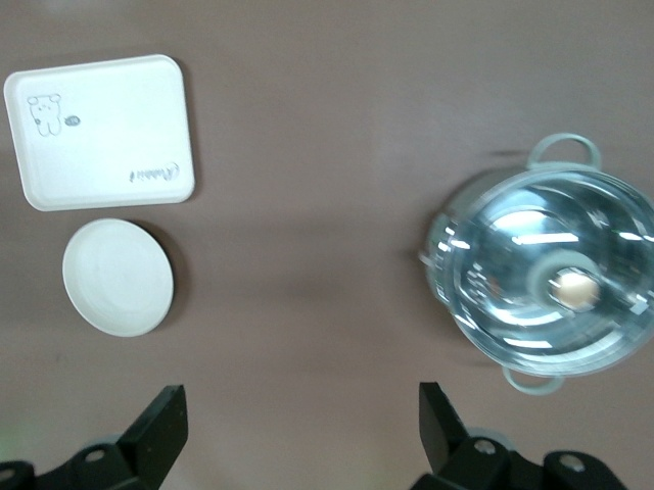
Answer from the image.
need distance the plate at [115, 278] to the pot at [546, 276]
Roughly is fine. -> Roughly 643 millimeters
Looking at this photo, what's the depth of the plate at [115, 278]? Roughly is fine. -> Roughly 668 millimeters
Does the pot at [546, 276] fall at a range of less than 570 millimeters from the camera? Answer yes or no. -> Yes
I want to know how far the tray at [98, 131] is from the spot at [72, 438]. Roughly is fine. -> Roughly 577 millimeters
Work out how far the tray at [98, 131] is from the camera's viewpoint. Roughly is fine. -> Roughly 626 millimeters
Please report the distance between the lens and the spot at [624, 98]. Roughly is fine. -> Roughly 510 millimeters
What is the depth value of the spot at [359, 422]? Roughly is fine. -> Roughly 648 millimeters
